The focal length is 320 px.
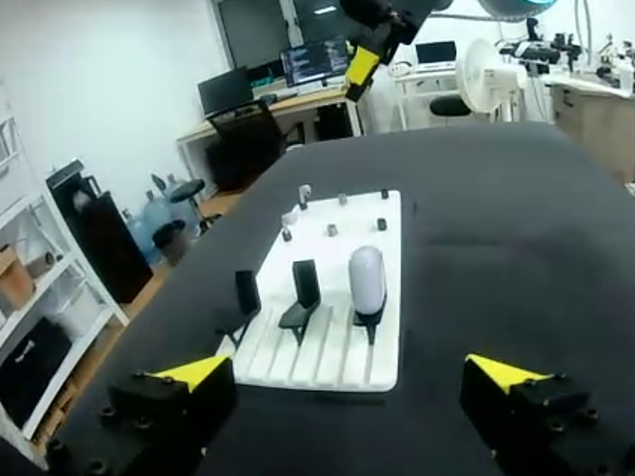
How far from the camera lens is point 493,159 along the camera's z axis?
18.17 inches

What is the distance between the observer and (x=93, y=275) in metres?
1.53

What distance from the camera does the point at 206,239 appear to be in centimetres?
49.4

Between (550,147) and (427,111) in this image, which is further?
(427,111)

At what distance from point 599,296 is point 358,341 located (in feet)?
0.71

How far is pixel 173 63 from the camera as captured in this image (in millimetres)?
2473

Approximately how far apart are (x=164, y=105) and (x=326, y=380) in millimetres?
2946

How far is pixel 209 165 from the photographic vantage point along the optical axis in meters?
3.00

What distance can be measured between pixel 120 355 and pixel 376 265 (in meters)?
0.31

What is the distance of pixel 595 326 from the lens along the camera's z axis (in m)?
0.17

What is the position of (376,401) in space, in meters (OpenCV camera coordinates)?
(0.038, 0.112, 0.193)

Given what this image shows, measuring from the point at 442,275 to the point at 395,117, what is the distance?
8.559 feet

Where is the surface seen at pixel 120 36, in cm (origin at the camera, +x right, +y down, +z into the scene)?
(-173.0, -170.4, 189.9)

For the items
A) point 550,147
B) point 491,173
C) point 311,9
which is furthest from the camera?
point 311,9

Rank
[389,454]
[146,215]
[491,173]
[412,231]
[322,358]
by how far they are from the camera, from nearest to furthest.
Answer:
[389,454] < [322,358] < [412,231] < [491,173] < [146,215]

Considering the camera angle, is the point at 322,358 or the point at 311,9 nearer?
the point at 322,358

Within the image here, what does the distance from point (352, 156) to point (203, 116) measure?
110.05 inches

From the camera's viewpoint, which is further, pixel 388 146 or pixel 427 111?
pixel 427 111

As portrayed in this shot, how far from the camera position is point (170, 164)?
257.1 cm

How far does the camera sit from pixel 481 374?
0.09 meters

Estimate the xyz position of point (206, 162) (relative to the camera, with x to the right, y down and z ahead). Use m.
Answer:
(-1.116, -0.744, 2.961)

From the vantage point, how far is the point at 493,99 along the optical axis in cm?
102.9

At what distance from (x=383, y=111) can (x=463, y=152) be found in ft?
7.57
